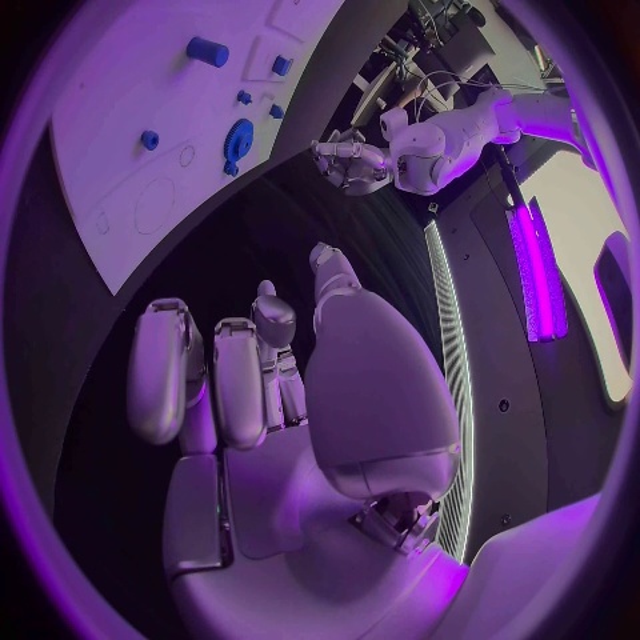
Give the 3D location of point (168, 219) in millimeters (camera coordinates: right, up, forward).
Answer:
(-206, 113, 189)

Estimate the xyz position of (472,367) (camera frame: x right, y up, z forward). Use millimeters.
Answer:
(1326, -324, 1153)

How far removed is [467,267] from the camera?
1593mm

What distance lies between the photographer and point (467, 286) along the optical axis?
1.511 m

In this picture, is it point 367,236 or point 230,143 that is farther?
point 367,236

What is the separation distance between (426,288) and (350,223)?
115.8 centimetres

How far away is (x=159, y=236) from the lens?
0.187 m

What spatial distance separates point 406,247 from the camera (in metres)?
1.701

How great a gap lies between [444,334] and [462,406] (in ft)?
2.086

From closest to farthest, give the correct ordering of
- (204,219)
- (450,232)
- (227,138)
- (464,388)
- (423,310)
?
(227,138) → (204,219) → (464,388) → (423,310) → (450,232)

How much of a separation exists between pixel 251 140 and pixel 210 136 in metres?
0.083

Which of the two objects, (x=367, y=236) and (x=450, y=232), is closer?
(x=367, y=236)

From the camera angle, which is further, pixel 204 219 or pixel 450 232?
pixel 450 232

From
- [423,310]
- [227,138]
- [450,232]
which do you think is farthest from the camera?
[450,232]

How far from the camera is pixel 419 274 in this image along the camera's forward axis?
1722 mm

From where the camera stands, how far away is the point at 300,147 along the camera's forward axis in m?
0.523

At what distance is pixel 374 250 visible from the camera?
123.6 centimetres

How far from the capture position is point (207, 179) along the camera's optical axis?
0.221 meters

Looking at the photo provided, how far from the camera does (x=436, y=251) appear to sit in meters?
2.165

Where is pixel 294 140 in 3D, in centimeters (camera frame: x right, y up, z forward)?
(-6.3, 43.1, 43.9)

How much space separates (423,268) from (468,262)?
573 mm

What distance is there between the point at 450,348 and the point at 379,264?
0.998m

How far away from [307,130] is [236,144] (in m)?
0.380
